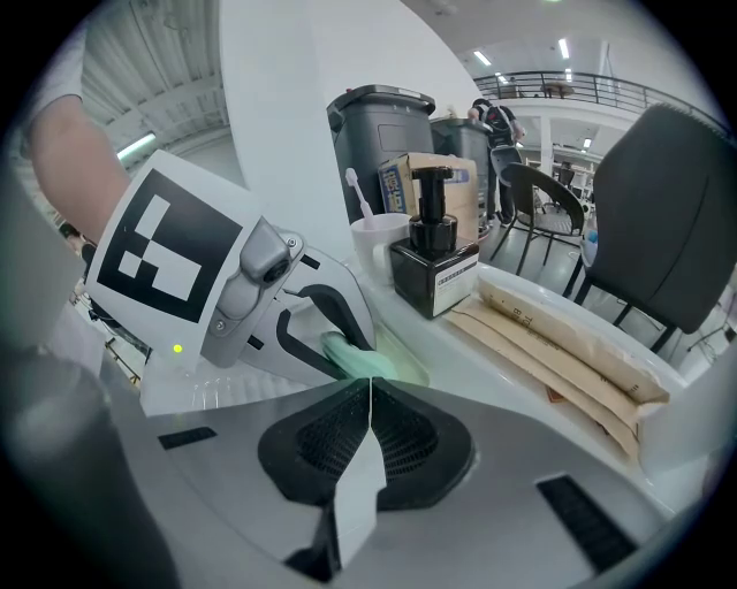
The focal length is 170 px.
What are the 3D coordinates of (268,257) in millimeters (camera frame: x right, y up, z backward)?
(-50, 19, -83)

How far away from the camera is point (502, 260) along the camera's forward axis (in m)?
1.112

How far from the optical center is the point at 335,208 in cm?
47.9

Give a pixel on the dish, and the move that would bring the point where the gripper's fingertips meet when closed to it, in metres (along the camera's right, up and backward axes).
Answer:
[409,371], offset (0.059, -0.039, -0.087)

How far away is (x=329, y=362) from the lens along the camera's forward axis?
147 millimetres

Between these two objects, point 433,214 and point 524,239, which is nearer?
point 433,214

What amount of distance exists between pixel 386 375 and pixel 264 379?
0.556ft

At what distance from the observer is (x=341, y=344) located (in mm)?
152

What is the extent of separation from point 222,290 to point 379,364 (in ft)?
0.408

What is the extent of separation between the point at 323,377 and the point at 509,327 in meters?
0.168

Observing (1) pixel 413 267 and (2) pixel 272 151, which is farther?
(2) pixel 272 151

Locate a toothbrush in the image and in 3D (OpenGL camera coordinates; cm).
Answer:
(365,209), at (0.1, 12.2, -23.7)

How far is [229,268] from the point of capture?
72mm

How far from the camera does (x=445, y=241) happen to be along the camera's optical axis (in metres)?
0.146

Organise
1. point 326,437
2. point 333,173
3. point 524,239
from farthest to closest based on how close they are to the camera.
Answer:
point 524,239 > point 333,173 > point 326,437

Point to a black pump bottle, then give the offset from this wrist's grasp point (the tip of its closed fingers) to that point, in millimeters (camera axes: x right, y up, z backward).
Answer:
(434, 259), offset (68, 83, -38)

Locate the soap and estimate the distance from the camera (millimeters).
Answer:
(363, 359), 140 millimeters

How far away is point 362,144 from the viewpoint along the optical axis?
61.1 cm

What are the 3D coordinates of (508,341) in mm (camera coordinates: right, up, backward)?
(121, -40, -120)

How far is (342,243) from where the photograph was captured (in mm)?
535

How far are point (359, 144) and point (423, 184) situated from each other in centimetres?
73.6
